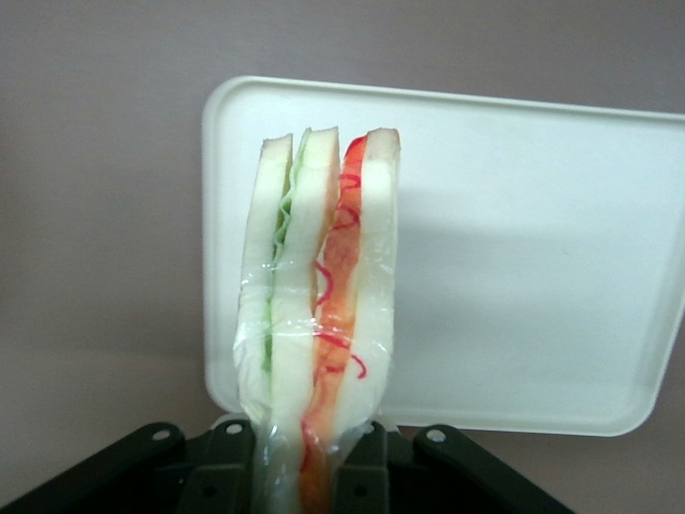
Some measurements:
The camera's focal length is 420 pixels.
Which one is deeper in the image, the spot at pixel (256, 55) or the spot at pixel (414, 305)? The spot at pixel (414, 305).
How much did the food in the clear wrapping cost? I can't tell its price from the photo.
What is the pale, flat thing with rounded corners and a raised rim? A white tray
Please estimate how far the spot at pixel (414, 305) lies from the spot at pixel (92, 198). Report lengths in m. 0.262 metres.
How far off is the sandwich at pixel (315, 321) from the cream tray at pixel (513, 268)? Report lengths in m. 0.254 metres.
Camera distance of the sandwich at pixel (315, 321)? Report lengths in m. 0.117 metres.
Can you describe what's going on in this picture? A black gripper at the bottom of the view is holding a sandwich wrapped in clear plastic, with green and orange-red layers between white slices. Behind it, an otherwise empty white tray with rounded corners lies on a plain grayish-brown surface.
